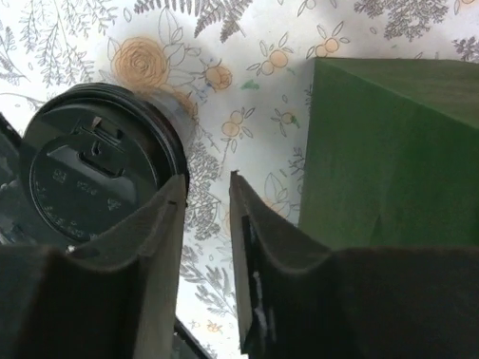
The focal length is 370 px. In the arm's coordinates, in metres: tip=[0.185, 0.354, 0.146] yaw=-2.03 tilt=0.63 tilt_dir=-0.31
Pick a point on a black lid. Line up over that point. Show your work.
Black lid: pixel (99, 152)
Where the gripper would land: (227, 118)
Gap right in the image ≈ -0.053 m
Gap up in the image ≈ 0.004 m
Image right, in the arm's axes = (cos(yaw), sin(yaw)) = (cos(-2.03), sin(-2.03)) = (-0.443, -0.896)
Image up, in the arm's axes = (-sin(yaw), cos(yaw)) = (0.896, -0.443)
Move = gap right * image right + gap up * image up = -0.053 * (-0.443, -0.896) + 0.004 * (0.896, -0.443) = (0.027, 0.046) m
Target = tip + move = (0.185, 0.354) + (0.027, 0.046) = (0.212, 0.400) m
Distance to move = sqrt(0.027^2 + 0.046^2) = 0.053 m
Already lined up (within 0.02 m)? 0.053 >= 0.02, so no
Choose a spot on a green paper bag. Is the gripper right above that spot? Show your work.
Green paper bag: pixel (434, 140)
Where the gripper would land: (227, 118)
Gap right in the image ≈ 0.064 m
Gap up in the image ≈ 0.031 m, ignoring height (the point only appears below the landing spot because of the viewpoint)
Image right, in the arm's axes = (cos(yaw), sin(yaw)) = (cos(-2.03), sin(-2.03)) = (-0.443, -0.896)
Image up, in the arm's axes = (-sin(yaw), cos(yaw)) = (0.896, -0.443)
Move = gap right * image right + gap up * image up = 0.064 * (-0.443, -0.896) + 0.031 * (0.896, -0.443) = (-0.001, -0.071) m
Target = tip + move = (0.185, 0.354) + (-0.001, -0.071) = (0.184, 0.283) m
Distance to move = sqrt((-0.001)^2 + (-0.071)^2) = 0.071 m
Lined up (within 0.02 m)? 0.071 >= 0.02, so no
